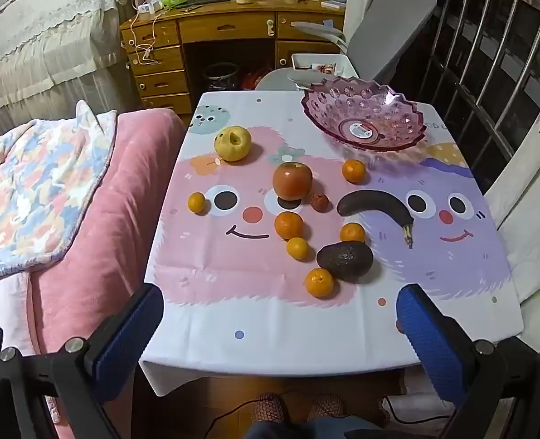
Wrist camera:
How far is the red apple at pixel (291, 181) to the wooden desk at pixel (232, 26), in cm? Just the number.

111.4

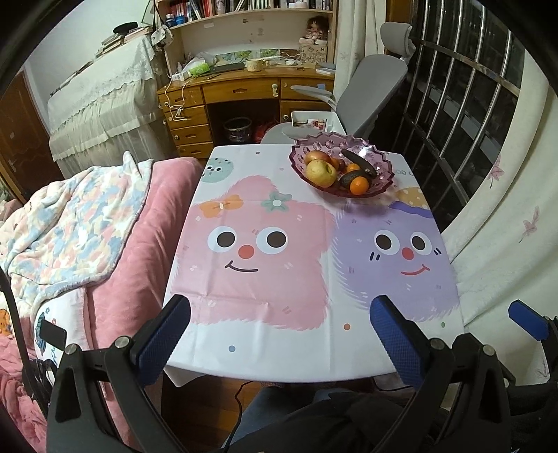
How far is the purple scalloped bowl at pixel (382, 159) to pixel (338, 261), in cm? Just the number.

32.3

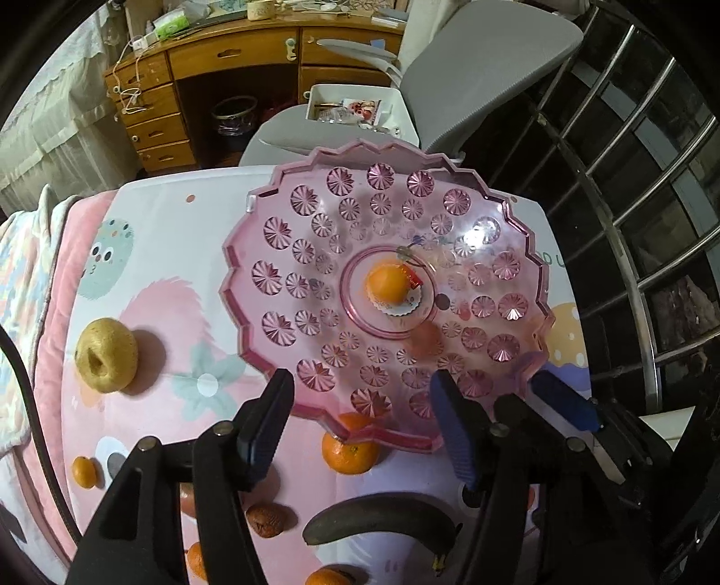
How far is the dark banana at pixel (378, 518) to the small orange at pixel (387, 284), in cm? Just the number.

19.6

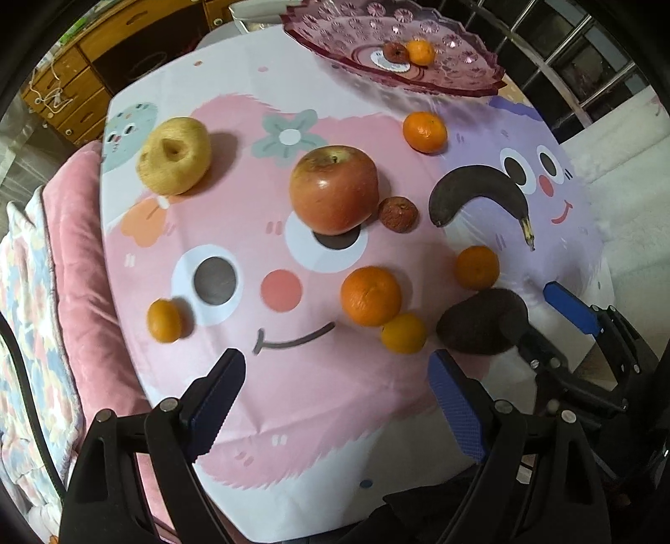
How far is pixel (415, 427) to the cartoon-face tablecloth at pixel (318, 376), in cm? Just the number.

10.3

